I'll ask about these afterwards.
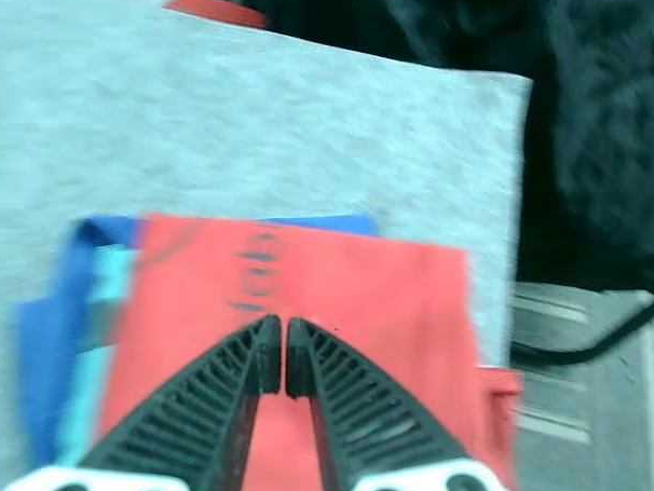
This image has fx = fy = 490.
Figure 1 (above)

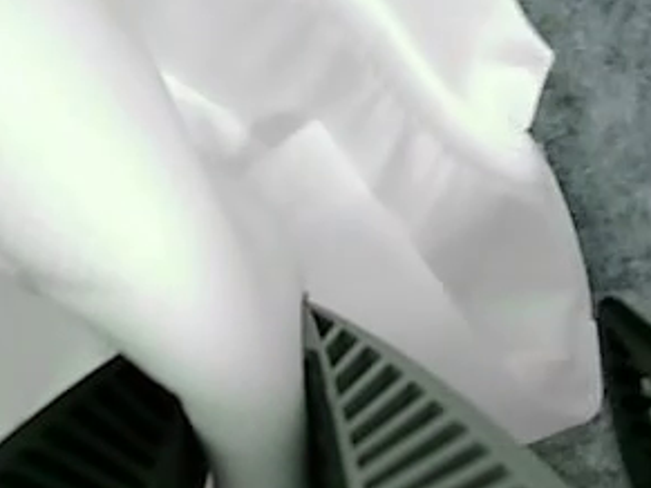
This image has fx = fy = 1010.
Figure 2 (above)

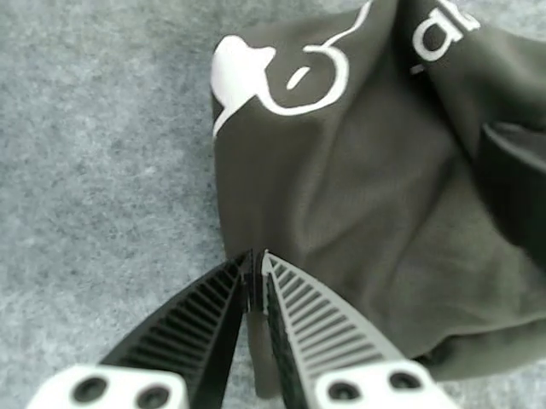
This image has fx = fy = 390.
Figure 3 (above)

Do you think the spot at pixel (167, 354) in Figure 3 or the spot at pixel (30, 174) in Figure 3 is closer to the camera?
spot at pixel (167, 354) in Figure 3
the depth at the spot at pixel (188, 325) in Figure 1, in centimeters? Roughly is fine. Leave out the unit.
20
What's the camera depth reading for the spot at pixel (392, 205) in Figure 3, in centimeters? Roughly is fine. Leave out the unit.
14
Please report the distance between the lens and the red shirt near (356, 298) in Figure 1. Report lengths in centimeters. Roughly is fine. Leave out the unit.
21
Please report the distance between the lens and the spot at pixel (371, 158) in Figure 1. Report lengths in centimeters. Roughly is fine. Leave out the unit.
30
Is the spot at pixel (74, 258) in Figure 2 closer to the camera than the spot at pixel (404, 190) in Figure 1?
yes
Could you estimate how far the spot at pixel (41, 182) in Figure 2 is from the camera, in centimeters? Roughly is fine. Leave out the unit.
10
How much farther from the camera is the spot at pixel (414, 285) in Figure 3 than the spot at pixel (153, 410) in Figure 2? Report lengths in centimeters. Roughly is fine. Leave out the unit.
4
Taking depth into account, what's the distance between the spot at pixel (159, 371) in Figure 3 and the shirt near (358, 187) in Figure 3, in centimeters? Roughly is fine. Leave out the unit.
9
